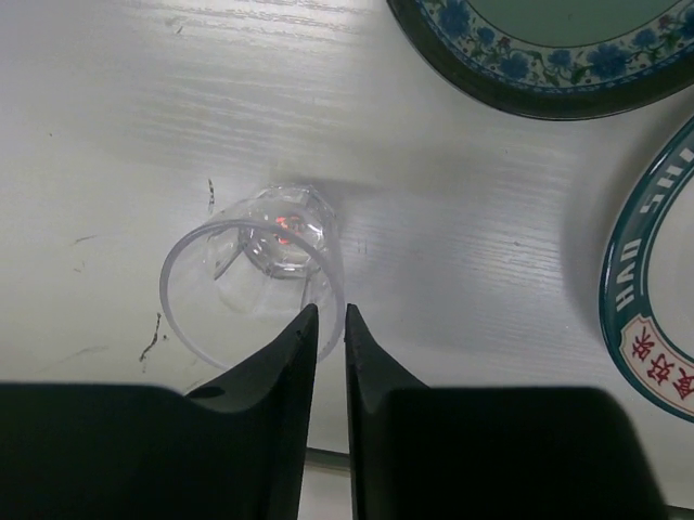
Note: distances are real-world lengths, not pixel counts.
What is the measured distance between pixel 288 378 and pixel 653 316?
196 millimetres

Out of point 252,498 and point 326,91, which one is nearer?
point 252,498

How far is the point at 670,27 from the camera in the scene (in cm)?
15.0

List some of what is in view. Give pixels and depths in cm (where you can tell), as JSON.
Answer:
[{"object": "saucer", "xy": [553, 55], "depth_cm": 15.7}, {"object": "teal-rimmed plate", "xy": [656, 314], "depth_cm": 20.1}, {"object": "small clear cup", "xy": [252, 272]}]

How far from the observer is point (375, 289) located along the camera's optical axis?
0.708 ft

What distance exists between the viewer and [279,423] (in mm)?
68

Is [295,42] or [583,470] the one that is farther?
[295,42]

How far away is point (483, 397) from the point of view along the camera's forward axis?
0.111 feet

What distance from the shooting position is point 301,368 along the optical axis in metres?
0.099

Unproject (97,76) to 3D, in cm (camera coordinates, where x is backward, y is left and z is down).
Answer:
(-17.9, 10.6, -8.0)

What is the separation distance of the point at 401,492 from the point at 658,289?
21.9 centimetres

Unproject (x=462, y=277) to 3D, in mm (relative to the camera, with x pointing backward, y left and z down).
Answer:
(-209, -57, 7)

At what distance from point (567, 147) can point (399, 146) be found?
0.230 ft

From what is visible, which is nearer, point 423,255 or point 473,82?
point 473,82

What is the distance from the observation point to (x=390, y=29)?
6.40 inches

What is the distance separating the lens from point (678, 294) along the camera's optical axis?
0.198 meters

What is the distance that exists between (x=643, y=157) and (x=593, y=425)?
0.612ft

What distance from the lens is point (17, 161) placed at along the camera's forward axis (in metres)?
0.200
